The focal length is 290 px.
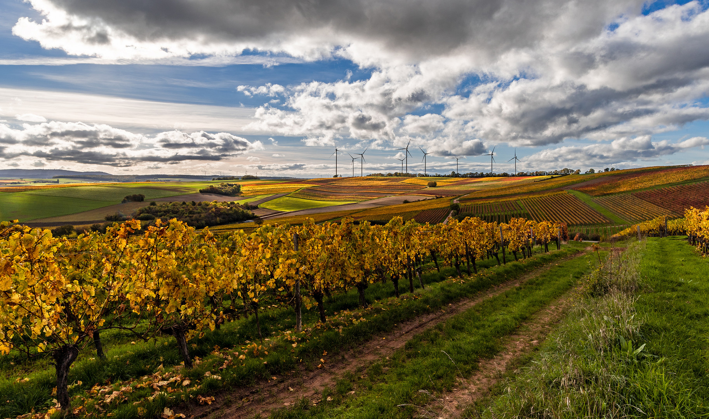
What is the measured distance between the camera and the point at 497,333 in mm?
10320

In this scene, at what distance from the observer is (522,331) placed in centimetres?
1052

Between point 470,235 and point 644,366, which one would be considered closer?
point 644,366

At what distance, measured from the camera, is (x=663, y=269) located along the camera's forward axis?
15.0 m

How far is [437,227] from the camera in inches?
826

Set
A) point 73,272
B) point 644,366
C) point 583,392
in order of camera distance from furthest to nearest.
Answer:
point 73,272, point 644,366, point 583,392

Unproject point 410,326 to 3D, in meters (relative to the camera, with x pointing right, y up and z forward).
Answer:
(2.25, -4.67, 11.40)

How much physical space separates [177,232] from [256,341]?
4555 mm

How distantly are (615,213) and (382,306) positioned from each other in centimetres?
8203

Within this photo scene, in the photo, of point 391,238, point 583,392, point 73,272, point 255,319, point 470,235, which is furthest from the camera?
point 470,235

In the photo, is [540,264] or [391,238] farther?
[540,264]

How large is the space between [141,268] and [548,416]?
31.0ft

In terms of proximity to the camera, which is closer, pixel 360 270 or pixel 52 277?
pixel 52 277

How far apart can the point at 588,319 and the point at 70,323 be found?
45.9 feet

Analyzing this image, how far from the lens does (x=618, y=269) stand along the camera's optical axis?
13.8 metres

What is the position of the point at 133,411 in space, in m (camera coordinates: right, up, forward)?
(-4.67, -4.28, 6.05)

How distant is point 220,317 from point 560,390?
992 centimetres

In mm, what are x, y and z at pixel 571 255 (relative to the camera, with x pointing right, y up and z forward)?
(24031, -5133, 31625)

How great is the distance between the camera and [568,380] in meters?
5.45

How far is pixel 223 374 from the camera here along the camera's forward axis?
7.55 meters

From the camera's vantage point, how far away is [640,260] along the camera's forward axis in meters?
17.1

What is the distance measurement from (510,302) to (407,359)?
7.89 meters

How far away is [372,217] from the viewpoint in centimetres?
6366
